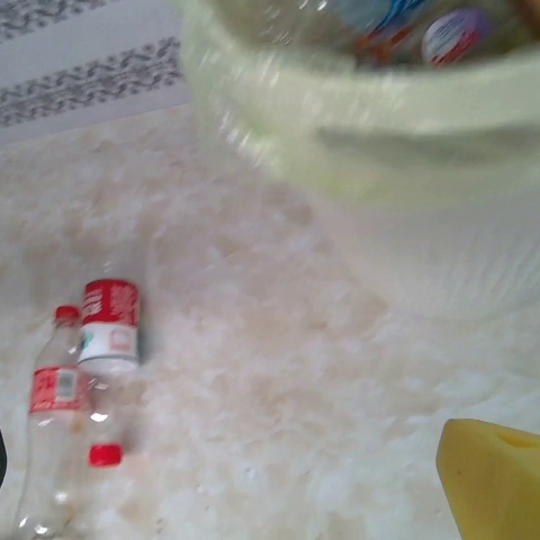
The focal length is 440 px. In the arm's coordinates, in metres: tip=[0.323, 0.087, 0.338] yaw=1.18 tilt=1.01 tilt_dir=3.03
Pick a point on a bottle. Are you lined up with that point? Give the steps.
Bottle: at (59, 393)
Going straight down, the gripper lands at: (379, 493)
Error right in the picture ≈ -0.297 m
Error up in the picture ≈ 0.099 m
Picture right, in the arm's axes = (cos(yaw), sin(yaw)) = (cos(1.18), sin(1.18)) = (0.381, 0.925)
Picture up, in the arm's axes = (-sin(yaw), cos(yaw)) = (-0.925, 0.381)
Move = error right × picture right + error up × picture up = -0.297 × (0.381, 0.925) + 0.099 × (-0.925, 0.381) = (-0.205, -0.237) m
Target = tip + move = (0.323, 0.087) + (-0.205, -0.237) = (0.118, -0.150) m
Distance to move = √((-0.205)² + (-0.237)²) = 0.313 m
Lined up (within 0.02 m)? 0.313 ≥ 0.02, so no
